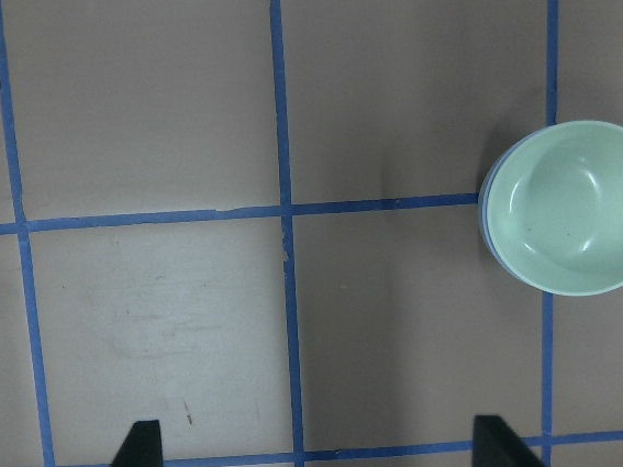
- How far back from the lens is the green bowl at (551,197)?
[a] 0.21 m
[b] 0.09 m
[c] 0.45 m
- [c]
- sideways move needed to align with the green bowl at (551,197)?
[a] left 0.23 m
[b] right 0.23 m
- [b]
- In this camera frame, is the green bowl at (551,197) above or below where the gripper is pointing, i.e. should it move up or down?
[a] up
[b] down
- [a]
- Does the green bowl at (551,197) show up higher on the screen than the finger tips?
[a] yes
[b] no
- [a]
